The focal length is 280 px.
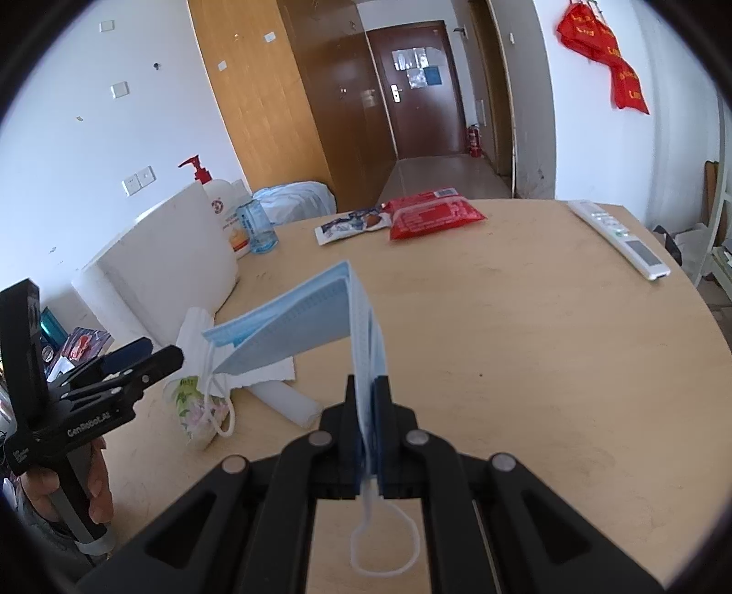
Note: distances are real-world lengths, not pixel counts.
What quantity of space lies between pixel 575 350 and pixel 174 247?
405mm

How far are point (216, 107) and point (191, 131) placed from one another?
29.6 cm

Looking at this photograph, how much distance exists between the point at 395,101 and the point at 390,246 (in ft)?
12.398

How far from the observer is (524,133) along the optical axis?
1.377 meters

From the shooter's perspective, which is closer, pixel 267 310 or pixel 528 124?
pixel 267 310

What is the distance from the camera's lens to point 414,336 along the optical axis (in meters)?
0.230

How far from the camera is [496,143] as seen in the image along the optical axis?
2.237 metres

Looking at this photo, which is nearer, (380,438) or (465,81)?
(380,438)

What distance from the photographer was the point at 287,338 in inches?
5.53

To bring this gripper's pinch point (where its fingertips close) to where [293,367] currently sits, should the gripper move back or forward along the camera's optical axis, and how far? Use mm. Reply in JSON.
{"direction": "forward", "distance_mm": 102}

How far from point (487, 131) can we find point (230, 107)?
8.610 feet

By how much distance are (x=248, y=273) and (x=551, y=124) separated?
5.033 ft

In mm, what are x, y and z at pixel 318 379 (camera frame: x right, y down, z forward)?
(-40, 55, 221)

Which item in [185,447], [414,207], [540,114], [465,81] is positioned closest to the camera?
[185,447]

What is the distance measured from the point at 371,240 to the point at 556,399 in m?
0.291

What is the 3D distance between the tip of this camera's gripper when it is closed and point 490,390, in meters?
0.099

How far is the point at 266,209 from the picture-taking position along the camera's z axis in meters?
1.396

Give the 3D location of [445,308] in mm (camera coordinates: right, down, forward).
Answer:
(70, -2, 245)

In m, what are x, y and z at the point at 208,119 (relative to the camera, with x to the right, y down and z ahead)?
(-0.941, -1.145, 1.174)

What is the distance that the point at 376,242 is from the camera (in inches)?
14.14

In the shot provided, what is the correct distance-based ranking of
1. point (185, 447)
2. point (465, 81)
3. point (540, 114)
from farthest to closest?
1. point (465, 81)
2. point (540, 114)
3. point (185, 447)

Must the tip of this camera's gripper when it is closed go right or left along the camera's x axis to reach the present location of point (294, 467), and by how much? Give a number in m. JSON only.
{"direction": "left", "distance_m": 0.020}

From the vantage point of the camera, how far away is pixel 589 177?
1.017m

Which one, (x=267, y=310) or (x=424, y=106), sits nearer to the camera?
(x=267, y=310)

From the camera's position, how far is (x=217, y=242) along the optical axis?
32.9cm

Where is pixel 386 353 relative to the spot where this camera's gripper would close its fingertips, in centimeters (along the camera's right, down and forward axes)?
(1.5, -0.3, 9.4)

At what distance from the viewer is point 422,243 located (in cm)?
33.2
